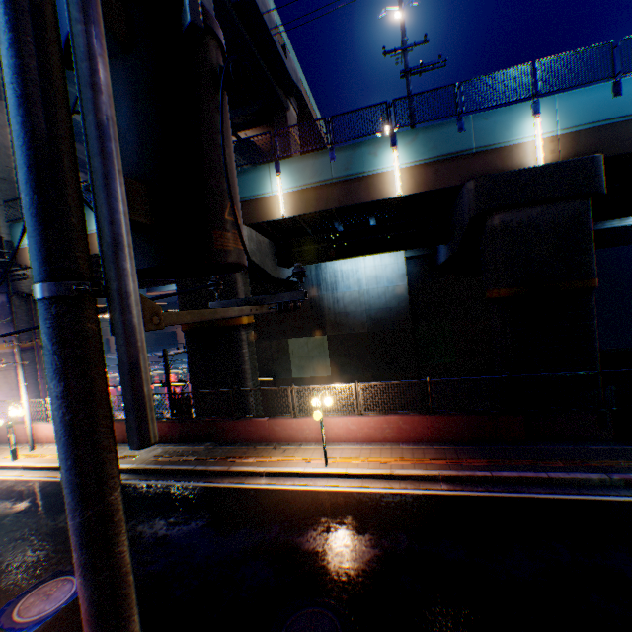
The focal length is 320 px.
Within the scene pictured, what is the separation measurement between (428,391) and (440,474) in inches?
109

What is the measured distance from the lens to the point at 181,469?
37.1 feet

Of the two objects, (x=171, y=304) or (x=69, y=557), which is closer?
(x=69, y=557)

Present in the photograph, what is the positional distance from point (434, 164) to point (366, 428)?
1063cm

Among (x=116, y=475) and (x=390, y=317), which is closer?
(x=116, y=475)

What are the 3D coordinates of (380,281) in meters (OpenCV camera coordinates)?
(4.51, -2.38, 22.05)

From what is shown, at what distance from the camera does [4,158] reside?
59.9 feet

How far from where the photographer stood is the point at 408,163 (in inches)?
507

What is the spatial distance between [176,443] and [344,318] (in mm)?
13362

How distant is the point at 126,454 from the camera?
515 inches

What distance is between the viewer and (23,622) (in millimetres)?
6137

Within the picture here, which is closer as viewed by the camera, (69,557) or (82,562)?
(82,562)

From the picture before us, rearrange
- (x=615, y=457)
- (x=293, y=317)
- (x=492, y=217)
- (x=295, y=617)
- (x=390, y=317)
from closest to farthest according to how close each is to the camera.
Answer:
(x=295, y=617)
(x=615, y=457)
(x=492, y=217)
(x=390, y=317)
(x=293, y=317)

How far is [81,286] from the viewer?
1292mm

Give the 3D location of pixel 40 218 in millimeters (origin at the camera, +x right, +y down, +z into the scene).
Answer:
(-1093, -387, 1256)

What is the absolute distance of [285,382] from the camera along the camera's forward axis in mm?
24219

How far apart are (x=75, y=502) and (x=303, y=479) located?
9.83 metres

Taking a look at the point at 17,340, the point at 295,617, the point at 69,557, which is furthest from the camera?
the point at 17,340

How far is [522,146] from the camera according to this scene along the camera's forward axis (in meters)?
11.9

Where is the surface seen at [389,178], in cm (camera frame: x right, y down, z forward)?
(305, -571, 1309)

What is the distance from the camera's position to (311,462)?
35.0 ft

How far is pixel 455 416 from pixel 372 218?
968cm

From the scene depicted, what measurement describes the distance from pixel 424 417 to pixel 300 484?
4.75 metres
